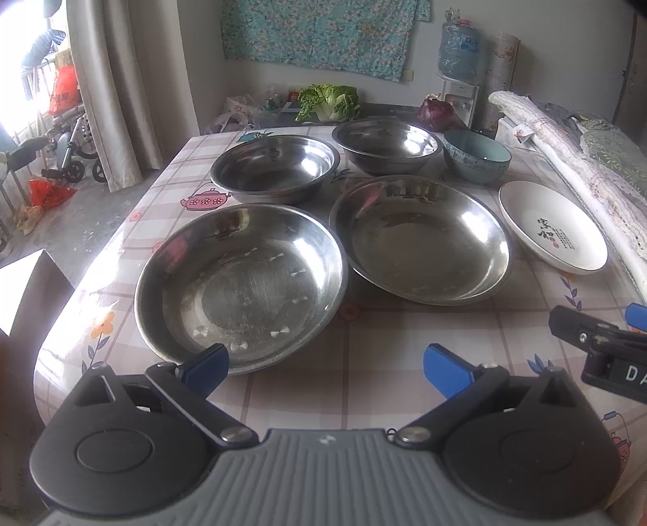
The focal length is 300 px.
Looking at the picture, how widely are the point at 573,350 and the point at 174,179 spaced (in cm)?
60.0

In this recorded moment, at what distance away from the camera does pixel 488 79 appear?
1.523 m

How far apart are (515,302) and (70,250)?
1625 millimetres

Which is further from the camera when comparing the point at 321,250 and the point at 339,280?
the point at 321,250

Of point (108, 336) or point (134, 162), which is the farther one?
point (134, 162)

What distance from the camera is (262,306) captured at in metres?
0.267

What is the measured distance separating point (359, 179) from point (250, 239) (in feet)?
0.633

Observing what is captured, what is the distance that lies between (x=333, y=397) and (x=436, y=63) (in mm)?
2230

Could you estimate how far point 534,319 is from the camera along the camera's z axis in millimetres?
255

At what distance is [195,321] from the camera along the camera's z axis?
0.841 feet

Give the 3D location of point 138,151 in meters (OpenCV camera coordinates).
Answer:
(-1.038, -0.691, 1.335)

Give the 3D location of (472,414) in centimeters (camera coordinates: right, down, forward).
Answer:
(3.9, 3.6, 6.7)

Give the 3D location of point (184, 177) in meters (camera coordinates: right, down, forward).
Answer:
(-0.234, -0.163, 0.441)

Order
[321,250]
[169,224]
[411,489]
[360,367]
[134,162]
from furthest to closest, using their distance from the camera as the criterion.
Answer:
[134,162], [169,224], [321,250], [360,367], [411,489]

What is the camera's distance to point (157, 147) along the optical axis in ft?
4.559

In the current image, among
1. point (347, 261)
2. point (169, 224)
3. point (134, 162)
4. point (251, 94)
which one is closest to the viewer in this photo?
point (347, 261)

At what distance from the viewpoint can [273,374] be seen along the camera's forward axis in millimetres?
228

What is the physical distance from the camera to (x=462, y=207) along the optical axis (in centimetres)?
33.4

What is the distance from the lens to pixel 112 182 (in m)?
1.293

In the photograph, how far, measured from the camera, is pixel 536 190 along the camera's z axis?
0.369m

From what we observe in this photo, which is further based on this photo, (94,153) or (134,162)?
(94,153)

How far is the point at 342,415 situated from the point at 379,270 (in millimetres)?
147

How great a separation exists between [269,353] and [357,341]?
7.3 cm
